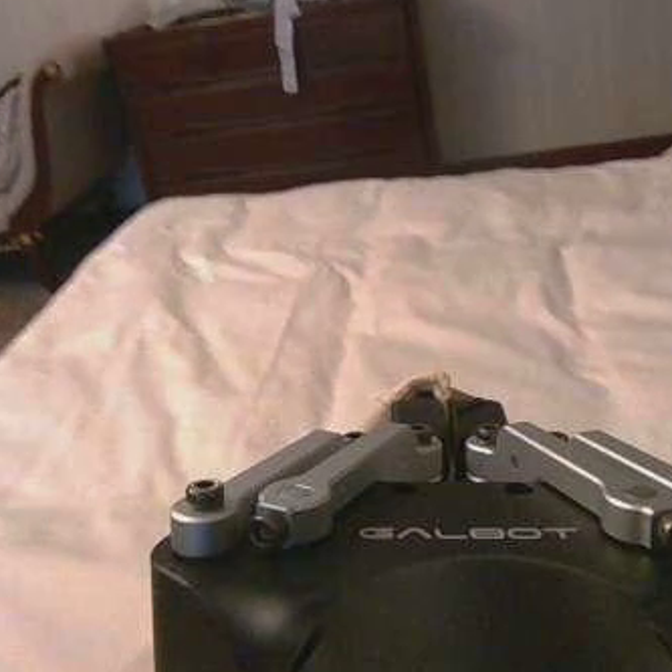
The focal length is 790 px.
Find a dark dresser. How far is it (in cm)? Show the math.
Pixel: (216, 126)
Opposite edges: (128, 121), (423, 80)
Apparent size = √((423 − 128)² + (121 − 80)²) = 298 px
Actual size ≈ 114.2 cm
Distance = focal length × actual size / apparent size = 790 × 114.2 / 298 = 302.7 cm
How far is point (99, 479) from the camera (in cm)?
75.9
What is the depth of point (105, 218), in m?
3.610
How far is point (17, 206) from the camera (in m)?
2.890
